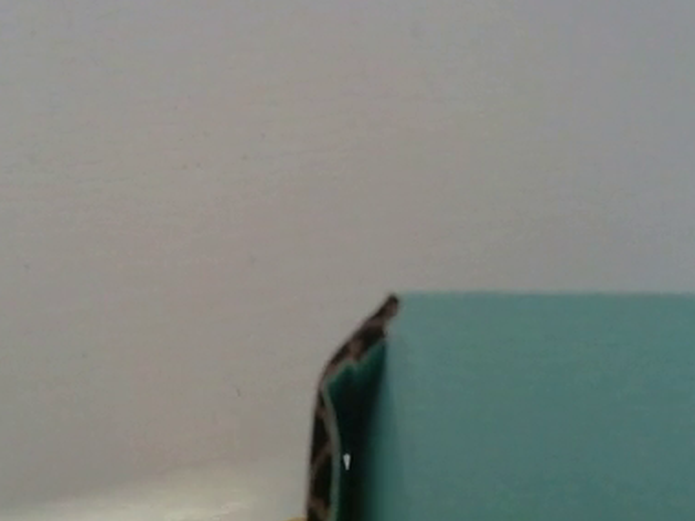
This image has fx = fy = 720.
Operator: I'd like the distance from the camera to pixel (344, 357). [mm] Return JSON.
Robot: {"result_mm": 127}
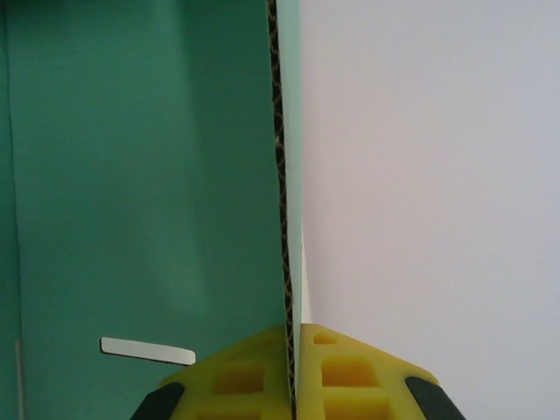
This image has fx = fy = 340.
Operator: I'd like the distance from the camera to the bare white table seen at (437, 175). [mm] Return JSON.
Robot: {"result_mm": 318}
